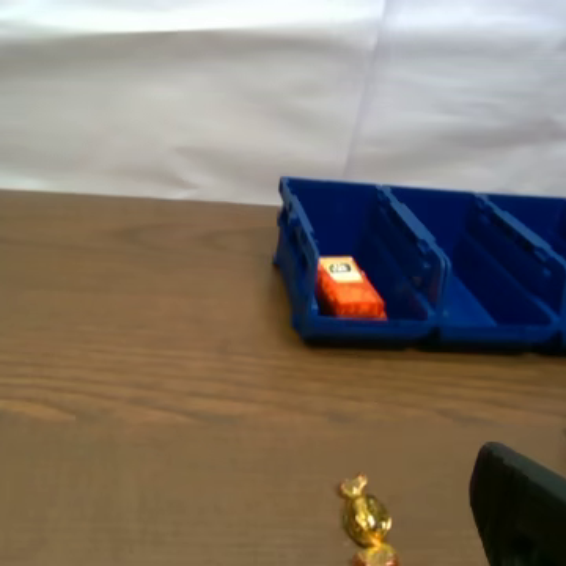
Quick one: lateral offset from the jaws to the gold candy at [363, 513]? No need to be exact. 7 cm to the right
How far must I translate sideways so my jaws align with the orange box at [349, 299]? No need to be exact. 8 cm to the right
As viewed from the wrist camera, by how much is the gold candy at [363, 513] above or below the gripper's line? No need to be exact. 16 cm down
Is the orange box at [349, 299] beyond where the jaws end up after a 60 cm advance along their pointing direction? no
Relative to where the hand is now, is the blue tray at [500, 269] left or right? right
